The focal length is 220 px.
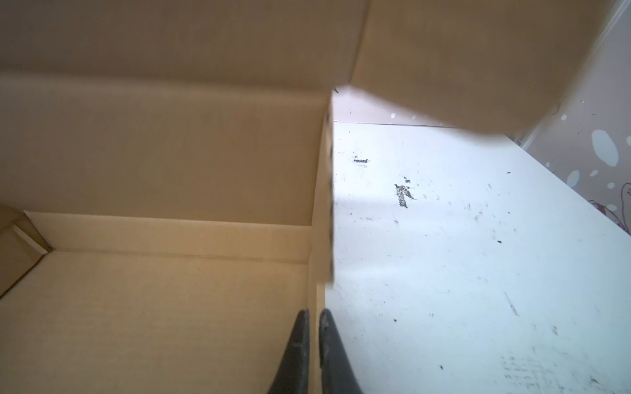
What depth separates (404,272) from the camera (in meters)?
0.235

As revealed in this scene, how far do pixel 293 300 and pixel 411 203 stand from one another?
8.14 inches

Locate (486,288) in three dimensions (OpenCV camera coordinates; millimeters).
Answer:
(178, 90, 227)

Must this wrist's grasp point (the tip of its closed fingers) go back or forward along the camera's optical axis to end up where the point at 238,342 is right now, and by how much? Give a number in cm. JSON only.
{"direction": "forward", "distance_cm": 8.3}

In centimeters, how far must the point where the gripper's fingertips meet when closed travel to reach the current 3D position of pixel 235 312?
12.9

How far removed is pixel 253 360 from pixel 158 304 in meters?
0.096

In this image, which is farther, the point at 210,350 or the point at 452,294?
the point at 452,294

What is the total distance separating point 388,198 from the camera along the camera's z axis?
1.044ft

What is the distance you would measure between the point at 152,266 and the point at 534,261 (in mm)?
412

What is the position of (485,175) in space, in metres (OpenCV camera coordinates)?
(0.288, -0.030, 0.371)

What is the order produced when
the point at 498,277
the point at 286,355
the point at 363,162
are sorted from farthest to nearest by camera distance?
1. the point at 363,162
2. the point at 498,277
3. the point at 286,355

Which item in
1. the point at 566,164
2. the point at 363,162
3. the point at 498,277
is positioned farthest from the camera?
the point at 566,164

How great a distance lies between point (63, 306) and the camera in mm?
189

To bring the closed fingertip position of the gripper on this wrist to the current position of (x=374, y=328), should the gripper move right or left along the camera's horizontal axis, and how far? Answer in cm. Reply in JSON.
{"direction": "right", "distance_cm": 5.3}

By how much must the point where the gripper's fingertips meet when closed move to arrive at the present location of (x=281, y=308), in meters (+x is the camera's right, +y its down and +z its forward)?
(-0.029, 0.045, 0.104)

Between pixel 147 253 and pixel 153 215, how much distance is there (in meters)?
0.051

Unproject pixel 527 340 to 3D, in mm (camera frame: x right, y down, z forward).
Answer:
(187, 120, 193)

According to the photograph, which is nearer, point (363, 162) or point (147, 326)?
point (147, 326)

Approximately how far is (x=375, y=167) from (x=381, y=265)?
178 mm

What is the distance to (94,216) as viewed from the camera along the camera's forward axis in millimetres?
201

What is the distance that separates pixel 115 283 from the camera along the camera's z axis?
0.666 feet

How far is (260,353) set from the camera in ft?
0.572

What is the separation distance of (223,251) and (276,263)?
5.4 centimetres

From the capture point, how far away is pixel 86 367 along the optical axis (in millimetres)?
162

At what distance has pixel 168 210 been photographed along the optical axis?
0.196 meters

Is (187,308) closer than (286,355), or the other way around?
(286,355)

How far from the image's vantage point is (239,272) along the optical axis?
0.719 feet
